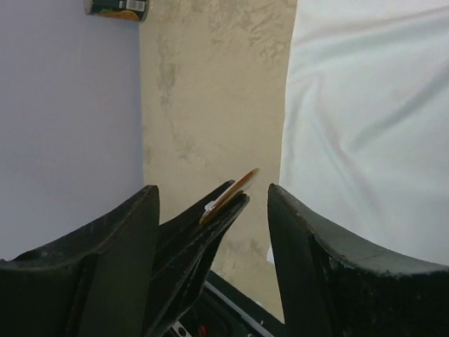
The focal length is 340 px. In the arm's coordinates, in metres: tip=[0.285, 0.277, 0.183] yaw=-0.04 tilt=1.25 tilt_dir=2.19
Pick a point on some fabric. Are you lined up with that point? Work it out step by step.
Fabric: pixel (383, 146)
Going straight down, the gripper lands at: (426, 175)
Offset right in the image: about -0.032 m
Offset up in the image: about 0.019 m
Image right, in the arm's axes = (cos(yaw), sin(yaw)) = (cos(-0.04), sin(-0.04)) = (0.999, -0.040)
Image up, in the arm's axes = (-sin(yaw), cos(yaw)) = (0.040, 0.999)
Move = offset right * image right + offset up * image up = -0.032 * (0.999, -0.040) + 0.019 * (0.040, 0.999) = (-0.031, 0.020) m
Goal = tip + move = (0.285, 0.277) + (-0.031, 0.020) = (0.254, 0.297) m
Length of the move = sqrt((-0.031)^2 + 0.020^2) = 0.037 m
Lined up (within 0.02 m)? 0.037 >= 0.02, so no
